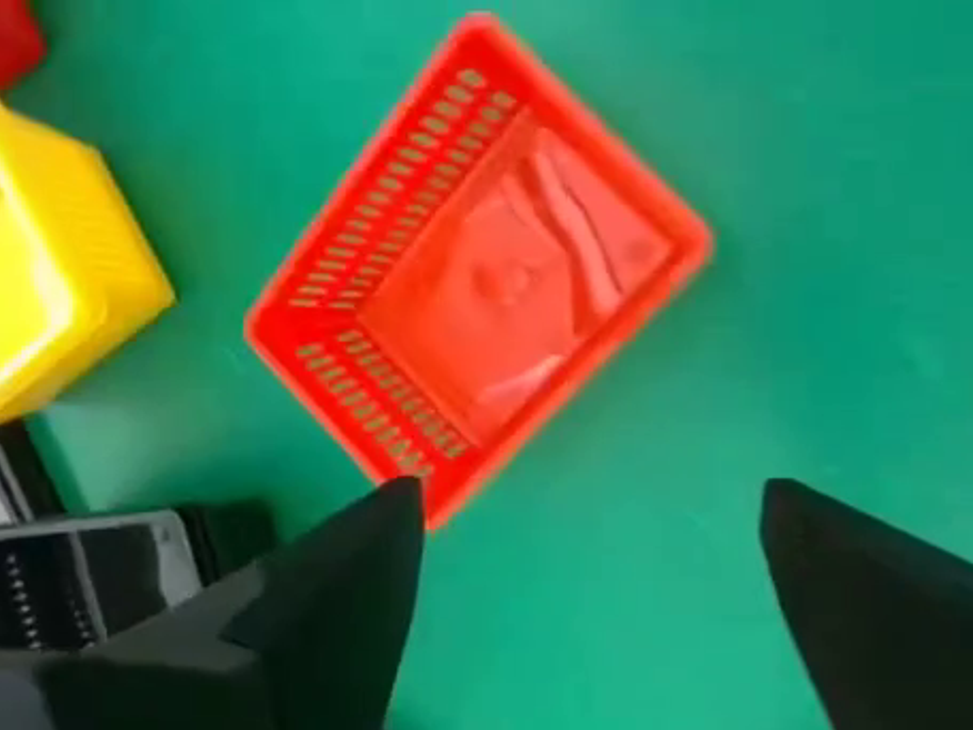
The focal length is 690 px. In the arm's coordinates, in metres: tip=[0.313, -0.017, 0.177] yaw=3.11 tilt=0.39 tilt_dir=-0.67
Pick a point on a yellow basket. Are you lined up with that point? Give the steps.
Yellow basket: at (9, 280)
Spot straight below the gripper: (705, 388)
Offset right in the image ~ -0.359 m
Offset up in the image ~ 0.047 m
Image right, in the arm's axes = (cos(yaw), sin(yaw)) = (cos(3.11), sin(3.11)) = (-1.000, 0.032)
Image up, in the arm's axes = (-sin(yaw), cos(yaw)) = (-0.032, -1.000)
Move = offset right * image right + offset up * image up = -0.359 * (-1.000, 0.032) + 0.047 * (-0.032, -1.000) = (0.357, -0.058) m
New position = tip + move = (0.313, -0.017) + (0.357, -0.058) = (0.670, -0.075) m
Length of the move = sqrt(0.357**2 + (-0.058)**2) = 0.362 m
Lined up (within 0.02 m)? 0.362 >= 0.02, so no
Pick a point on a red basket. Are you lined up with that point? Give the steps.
Red basket: at (502, 244)
Spot straight below the gripper: (705, 388)
Offset right in the image ~ -0.084 m
Offset up in the image ~ 0.058 m
Image right, in the arm's axes = (cos(yaw), sin(yaw)) = (cos(3.11), sin(3.11)) = (-1.000, 0.032)
Image up, in the arm's axes = (-sin(yaw), cos(yaw)) = (-0.032, -1.000)
Move = offset right * image right + offset up * image up = -0.084 * (-1.000, 0.032) + 0.058 * (-0.032, -1.000) = (0.082, -0.061) m
New position = tip + move = (0.313, -0.017) + (0.082, -0.061) = (0.395, -0.078) m
Length of the move = sqrt(0.082**2 + (-0.061)**2) = 0.102 m
Lined up (within 0.02 m)? 0.102 >= 0.02, so no
